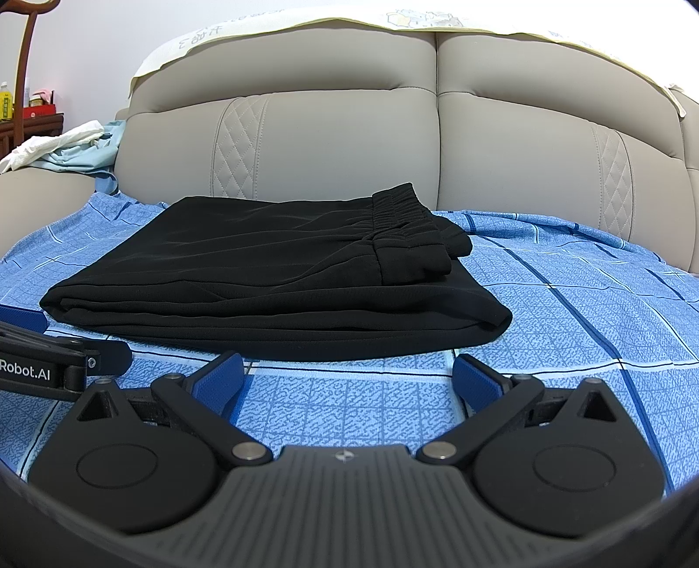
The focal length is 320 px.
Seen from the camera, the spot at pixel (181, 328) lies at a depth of 152 mm.
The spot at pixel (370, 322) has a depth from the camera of 156 mm.
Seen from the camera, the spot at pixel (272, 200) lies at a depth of 503 mm.
